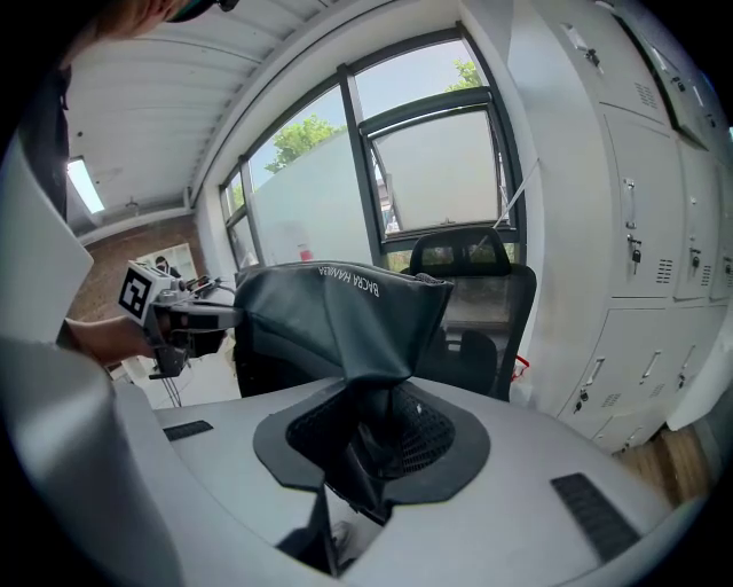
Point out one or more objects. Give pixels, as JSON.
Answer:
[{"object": "bag", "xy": [345, 311]}]

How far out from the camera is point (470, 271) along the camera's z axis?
56.1cm

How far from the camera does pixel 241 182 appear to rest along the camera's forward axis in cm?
167.4

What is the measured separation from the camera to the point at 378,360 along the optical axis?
0.298ft

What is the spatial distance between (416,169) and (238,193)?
8.204 ft

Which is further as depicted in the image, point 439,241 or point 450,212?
point 450,212

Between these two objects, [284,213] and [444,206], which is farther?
[284,213]

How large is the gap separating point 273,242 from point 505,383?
1.272 meters

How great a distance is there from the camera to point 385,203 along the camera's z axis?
46.33 inches

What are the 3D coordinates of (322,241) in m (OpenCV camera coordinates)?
(-0.433, -0.451, 1.447)

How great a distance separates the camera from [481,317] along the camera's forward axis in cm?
53.6

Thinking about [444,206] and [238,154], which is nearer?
[444,206]

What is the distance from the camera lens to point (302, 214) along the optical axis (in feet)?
4.755

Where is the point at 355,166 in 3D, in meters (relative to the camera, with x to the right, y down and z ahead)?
(-0.111, -0.855, 1.019)

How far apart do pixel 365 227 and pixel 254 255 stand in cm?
186.4

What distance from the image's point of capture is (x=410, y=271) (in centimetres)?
65.2

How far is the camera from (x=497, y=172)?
2.699 feet

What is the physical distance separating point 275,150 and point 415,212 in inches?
63.64
